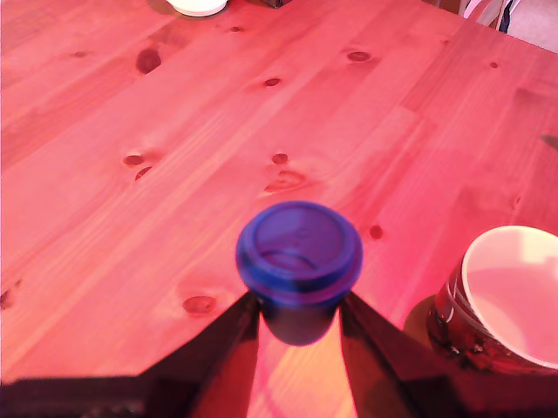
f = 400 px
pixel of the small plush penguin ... No small plush penguin visible.
